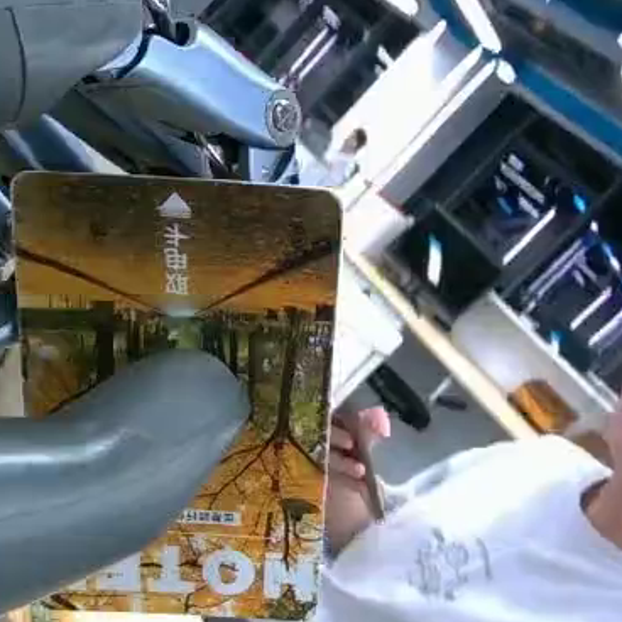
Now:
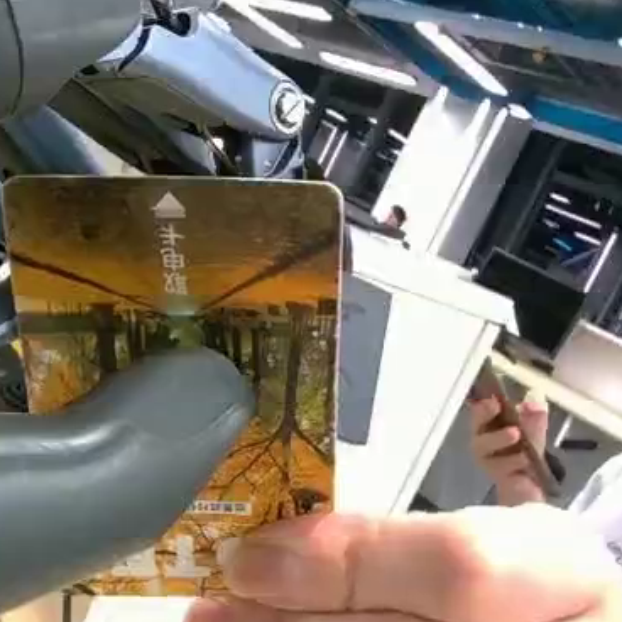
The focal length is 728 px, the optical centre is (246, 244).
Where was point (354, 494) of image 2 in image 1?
hidden
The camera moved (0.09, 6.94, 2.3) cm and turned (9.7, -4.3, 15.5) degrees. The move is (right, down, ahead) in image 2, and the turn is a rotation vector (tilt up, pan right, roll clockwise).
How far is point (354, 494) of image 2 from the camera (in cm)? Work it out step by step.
In image 1: hidden, so can't triangulate
Depth by eye ≈ 42.7 cm
